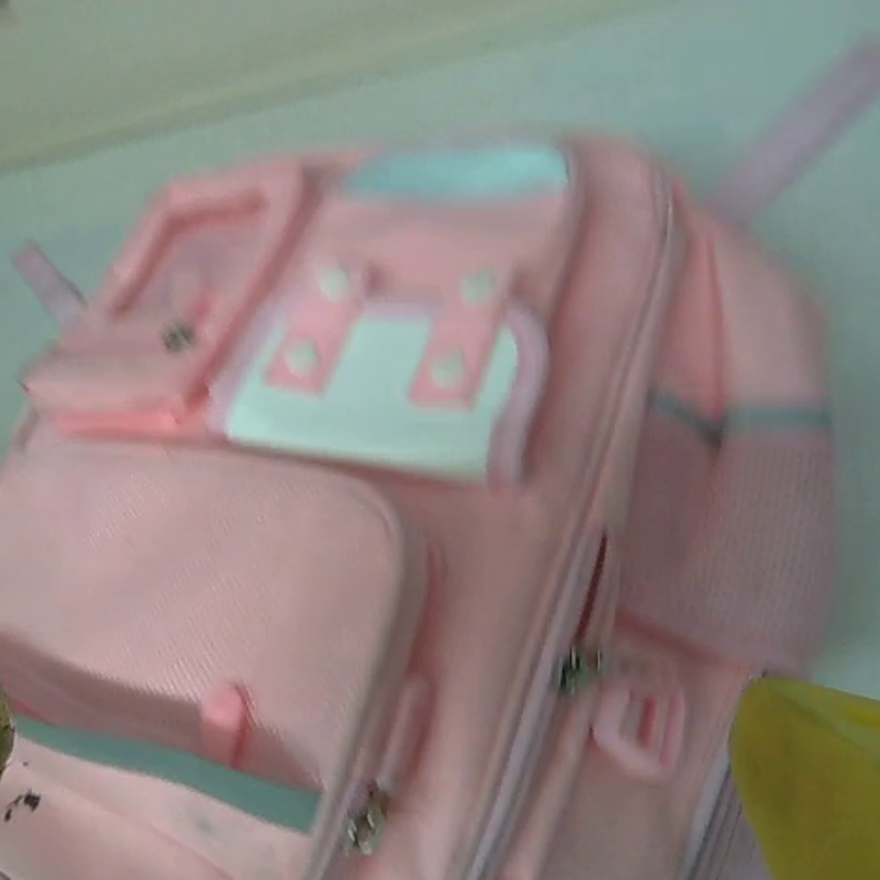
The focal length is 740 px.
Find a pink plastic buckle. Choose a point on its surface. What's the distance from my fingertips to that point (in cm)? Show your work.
Where the fingertips would meet: at (367, 710), depth ≈ 9.4 cm
Pink plastic buckle: at (641, 714), depth ≈ 21.1 cm
Forward = object depth - fingertip depth = 21.1 - 9.4 = 11.7 cm
Right of the fingertips ≈ 8.1 cm
Down from the fingertips ≈ 4.3 cm
Distance = √(forward² + right² + down²) = √(11.7² + 8.1² + 4.3²) = 14.9 cm
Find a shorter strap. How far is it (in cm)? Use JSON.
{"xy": [832, 103], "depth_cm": 37.9}
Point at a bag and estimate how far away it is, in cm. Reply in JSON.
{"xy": [395, 537], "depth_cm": 20.7}
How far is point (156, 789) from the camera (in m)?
0.198
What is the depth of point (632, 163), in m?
0.298
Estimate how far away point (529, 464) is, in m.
0.227
